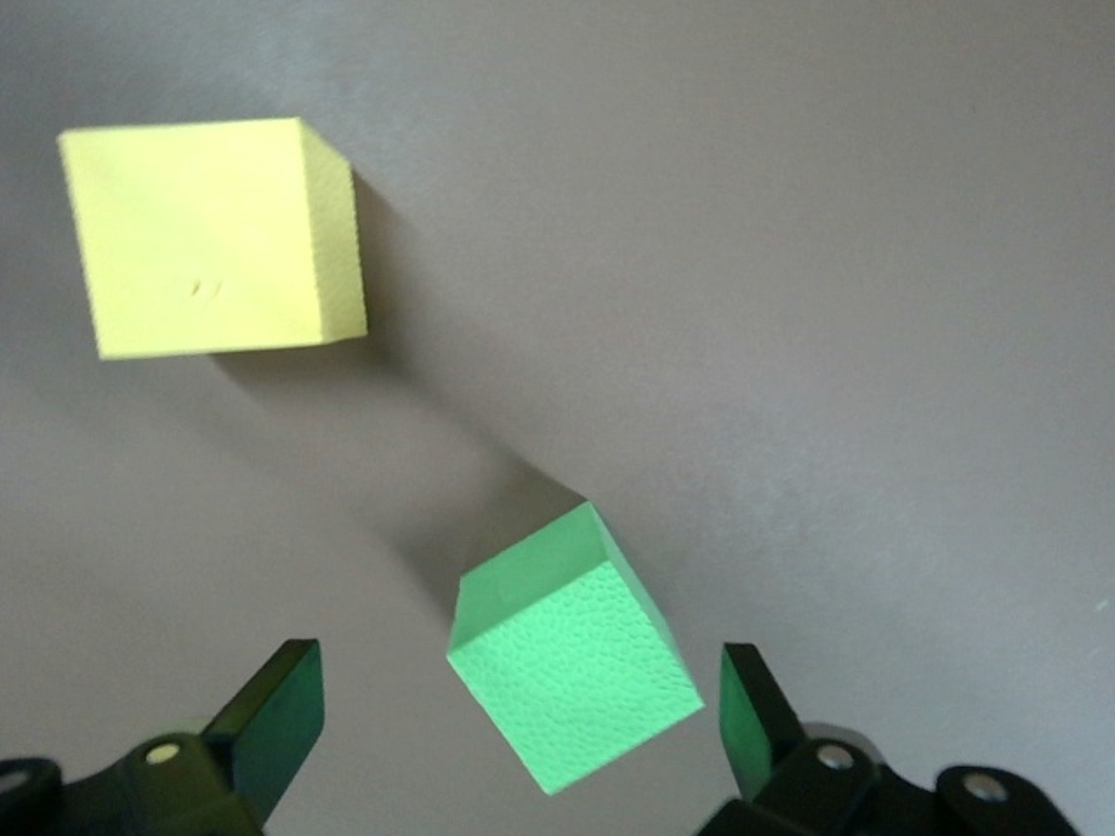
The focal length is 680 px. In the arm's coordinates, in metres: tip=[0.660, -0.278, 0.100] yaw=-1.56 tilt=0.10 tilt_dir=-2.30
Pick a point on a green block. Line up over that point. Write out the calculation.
Green block: pixel (563, 648)
Spot straight below the gripper: (518, 594)
Error right in the picture ~ 0.013 m
Error up in the picture ~ -0.014 m
Picture right, in the arm's axes = (cos(yaw), sin(yaw)) = (cos(-1.56), sin(-1.56)) = (0.011, -1.000)
Picture up, in the arm's axes = (-sin(yaw), cos(yaw)) = (1.000, 0.011)
Move = error right * picture right + error up * picture up = 0.013 * (0.011, -1.000) + (-0.014) * (1.000, 0.011) = (-0.014, -0.013) m
New position = tip + move = (0.660, -0.278) + (-0.014, -0.013) = (0.646, -0.291) m
Length of the move = sqrt((-0.014)**2 + (-0.013)**2) = 0.019 m
Lined up already (within 0.02 m)? 0.019 < 0.02, so yes
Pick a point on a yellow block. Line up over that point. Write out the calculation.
Yellow block: pixel (218, 225)
Spot straight below the gripper: (518, 594)
Error right in the picture ~ -0.079 m
Error up in the picture ~ 0.115 m
Picture right, in the arm's axes = (cos(yaw), sin(yaw)) = (cos(-1.56), sin(-1.56)) = (0.011, -1.000)
Picture up, in the arm's axes = (-sin(yaw), cos(yaw)) = (1.000, 0.011)
Move = error right * picture right + error up * picture up = -0.079 * (0.011, -1.000) + 0.115 * (1.000, 0.011) = (0.114, 0.080) m
New position = tip + move = (0.660, -0.278) + (0.114, 0.080) = (0.774, -0.198) m
Length of the move = sqrt(0.114**2 + 0.080**2) = 0.139 m
Lined up already (within 0.02 m)? 0.139 >= 0.02, so no
